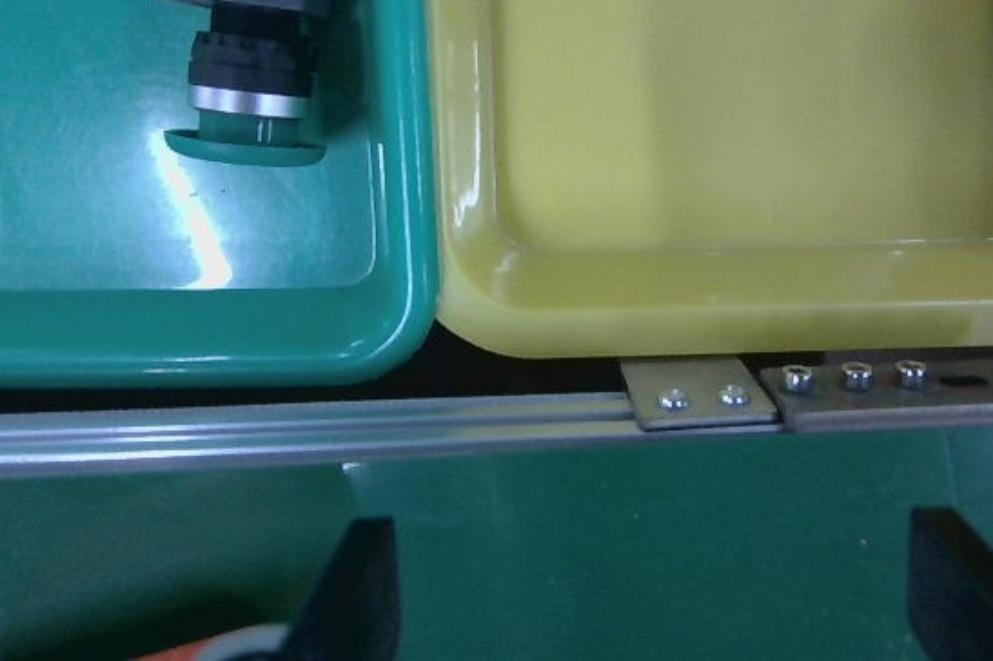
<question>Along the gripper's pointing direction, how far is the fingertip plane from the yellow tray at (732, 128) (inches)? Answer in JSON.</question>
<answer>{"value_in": 3.8}</answer>
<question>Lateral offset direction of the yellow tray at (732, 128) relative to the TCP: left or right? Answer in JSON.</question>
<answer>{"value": "right"}</answer>
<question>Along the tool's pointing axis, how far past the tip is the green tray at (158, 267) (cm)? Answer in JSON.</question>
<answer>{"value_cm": 8.7}</answer>
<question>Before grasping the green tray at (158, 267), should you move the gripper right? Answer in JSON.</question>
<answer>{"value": false}</answer>
